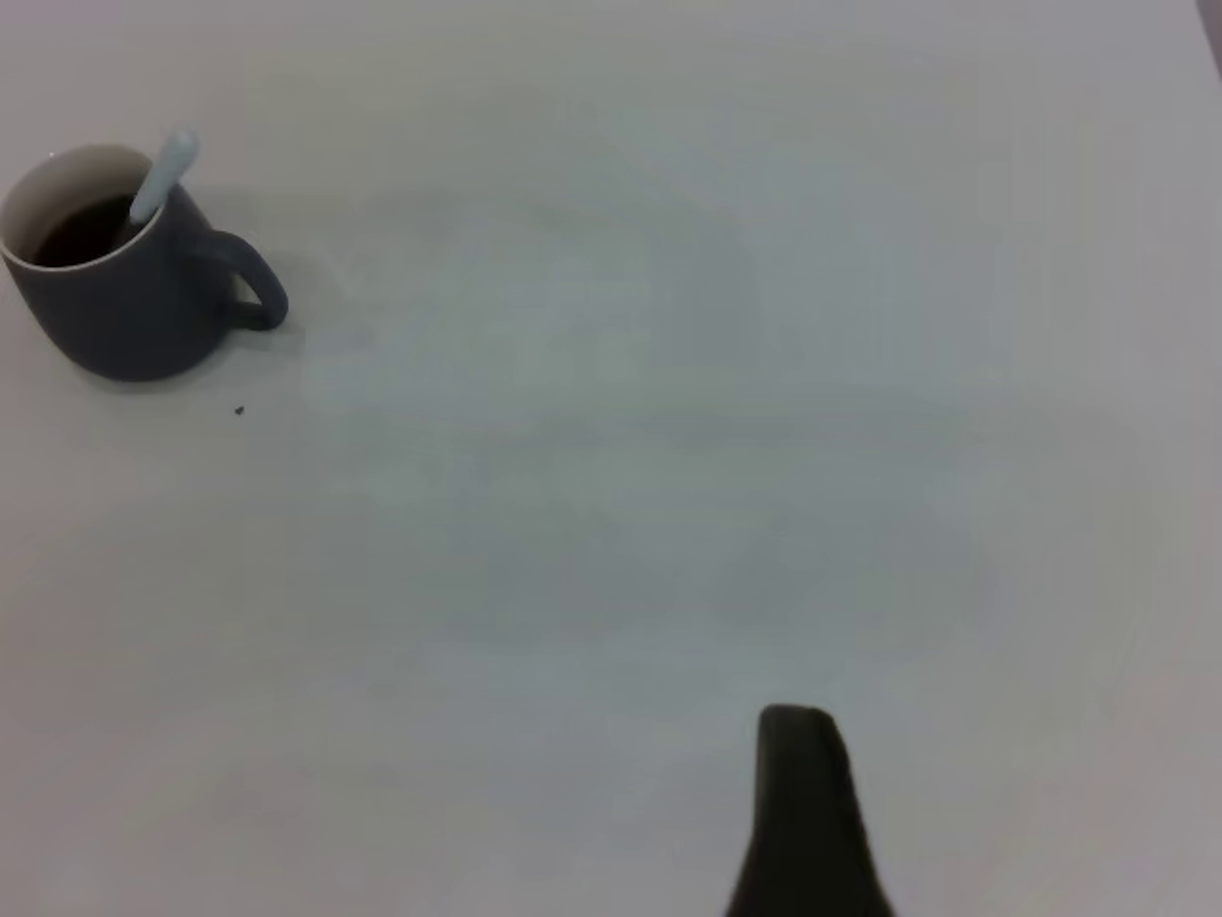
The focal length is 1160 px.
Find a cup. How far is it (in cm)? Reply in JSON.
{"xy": [125, 289], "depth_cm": 53.8}
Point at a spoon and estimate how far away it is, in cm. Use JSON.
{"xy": [165, 176], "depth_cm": 53.1}
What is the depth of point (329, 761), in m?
0.492
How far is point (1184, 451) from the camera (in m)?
0.549
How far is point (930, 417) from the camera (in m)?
0.564
